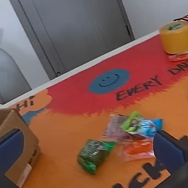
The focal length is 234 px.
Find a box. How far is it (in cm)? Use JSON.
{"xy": [30, 147], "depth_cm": 35.4}
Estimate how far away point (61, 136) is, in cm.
41.6
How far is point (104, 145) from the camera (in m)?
0.311
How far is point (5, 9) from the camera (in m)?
1.816
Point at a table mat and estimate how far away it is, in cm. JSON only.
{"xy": [174, 117], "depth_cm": 34.4}
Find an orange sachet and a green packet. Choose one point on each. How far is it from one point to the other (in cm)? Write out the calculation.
Orange sachet: pixel (138, 150), depth: about 29.7 cm
Green packet: pixel (94, 153), depth: about 30.4 cm
Gap in the image plane: about 5.9 cm
Depth gap = 30.4 - 29.7 = 0.7 cm
Straight-line distance = sqrt(gap in the image plane^2 + depth gap^2) = sqrt(5.9^2 + 0.7^2) = 5.9 cm
